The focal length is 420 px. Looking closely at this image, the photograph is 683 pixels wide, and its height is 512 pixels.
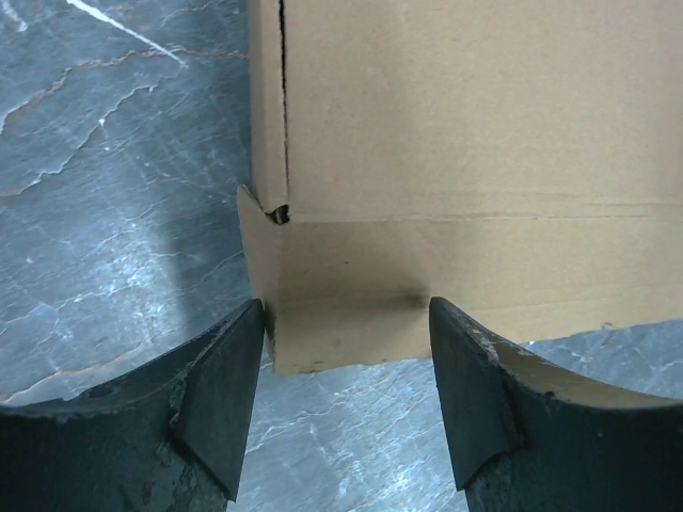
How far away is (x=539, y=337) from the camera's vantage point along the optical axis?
0.179 metres

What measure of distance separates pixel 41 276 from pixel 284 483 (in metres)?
0.138

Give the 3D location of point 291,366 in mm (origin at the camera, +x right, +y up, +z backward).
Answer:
(-20, -40, -150)

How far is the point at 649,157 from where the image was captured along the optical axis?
16.6 centimetres

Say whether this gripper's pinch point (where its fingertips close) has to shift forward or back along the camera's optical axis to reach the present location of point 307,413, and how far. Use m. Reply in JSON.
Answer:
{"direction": "forward", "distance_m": 0.046}

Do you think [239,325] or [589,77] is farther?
[589,77]

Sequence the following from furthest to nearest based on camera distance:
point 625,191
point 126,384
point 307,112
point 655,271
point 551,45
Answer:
point 655,271 → point 625,191 → point 551,45 → point 307,112 → point 126,384

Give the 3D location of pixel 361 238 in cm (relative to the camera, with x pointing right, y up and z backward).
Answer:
(0.4, 0.5, -13.2)

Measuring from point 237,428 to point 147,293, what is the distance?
83 millimetres

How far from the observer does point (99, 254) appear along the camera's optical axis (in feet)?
0.533

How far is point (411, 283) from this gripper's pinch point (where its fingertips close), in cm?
2.6

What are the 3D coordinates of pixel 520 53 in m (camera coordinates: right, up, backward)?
(0.057, 0.067, -0.137)

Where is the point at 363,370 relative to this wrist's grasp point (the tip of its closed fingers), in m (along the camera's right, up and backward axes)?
(0.010, -0.037, -0.052)

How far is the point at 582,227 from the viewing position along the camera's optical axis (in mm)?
162

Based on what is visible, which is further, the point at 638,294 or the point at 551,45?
the point at 638,294

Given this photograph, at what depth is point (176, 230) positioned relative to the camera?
0.170 m

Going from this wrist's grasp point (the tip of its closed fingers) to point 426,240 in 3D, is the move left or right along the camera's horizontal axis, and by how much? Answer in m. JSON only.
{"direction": "right", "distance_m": 0.029}

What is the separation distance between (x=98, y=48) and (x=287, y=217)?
10.7 centimetres

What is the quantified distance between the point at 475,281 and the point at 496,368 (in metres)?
0.073

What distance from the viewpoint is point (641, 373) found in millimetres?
258

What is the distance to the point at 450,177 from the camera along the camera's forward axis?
0.136m

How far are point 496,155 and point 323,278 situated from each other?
0.235ft

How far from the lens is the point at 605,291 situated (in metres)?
0.180

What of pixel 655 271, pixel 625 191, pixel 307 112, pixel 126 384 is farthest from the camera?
pixel 655 271

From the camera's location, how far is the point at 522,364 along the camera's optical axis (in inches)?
3.43

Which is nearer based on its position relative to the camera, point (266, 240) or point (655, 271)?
point (266, 240)

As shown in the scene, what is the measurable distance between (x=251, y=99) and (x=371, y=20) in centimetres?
5.7
